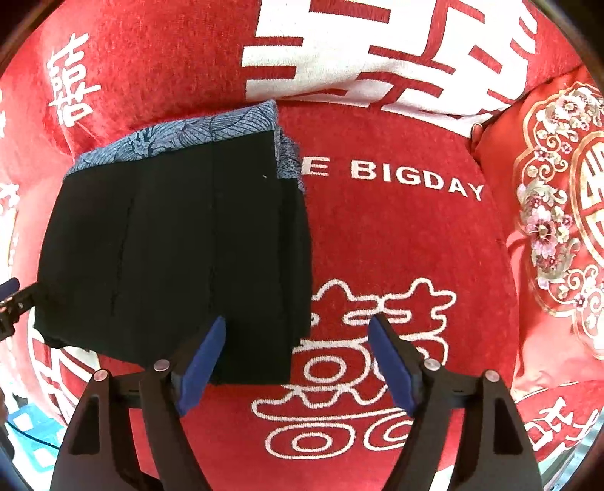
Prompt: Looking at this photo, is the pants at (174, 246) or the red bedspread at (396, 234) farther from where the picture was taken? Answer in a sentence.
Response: Of the pants at (174, 246) and the red bedspread at (396, 234), the one farther from the camera is the red bedspread.

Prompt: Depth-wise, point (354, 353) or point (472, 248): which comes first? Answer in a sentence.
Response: Comparing point (354, 353) with point (472, 248), the nearer to the camera is point (354, 353).

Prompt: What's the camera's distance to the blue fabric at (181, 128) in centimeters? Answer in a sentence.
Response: Looking through the camera, the blue fabric at (181, 128) is about 14.8 cm away.

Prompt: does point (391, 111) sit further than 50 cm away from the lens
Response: No

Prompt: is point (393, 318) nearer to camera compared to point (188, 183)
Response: No

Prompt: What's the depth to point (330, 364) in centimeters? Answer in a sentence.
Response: The image puts point (330, 364) at a depth of 17.3 cm.

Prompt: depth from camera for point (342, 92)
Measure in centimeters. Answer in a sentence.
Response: Point (342, 92) appears at a camera distance of 22.4 cm.

